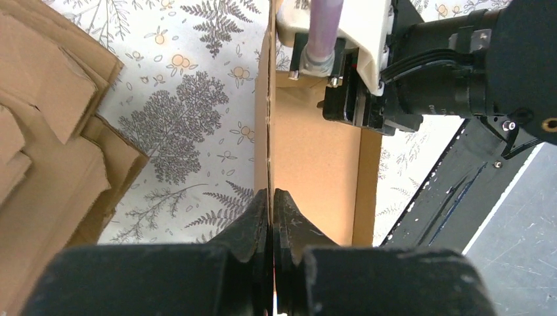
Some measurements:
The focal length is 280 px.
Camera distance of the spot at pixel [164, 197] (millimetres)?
300 millimetres
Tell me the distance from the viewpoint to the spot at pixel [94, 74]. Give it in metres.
0.223 metres
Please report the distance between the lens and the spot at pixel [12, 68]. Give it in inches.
8.9 inches
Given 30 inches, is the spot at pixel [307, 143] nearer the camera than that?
yes
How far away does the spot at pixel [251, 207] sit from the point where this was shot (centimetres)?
11.1 centimetres
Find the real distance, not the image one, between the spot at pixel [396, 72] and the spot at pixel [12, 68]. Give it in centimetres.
29.1 centimetres
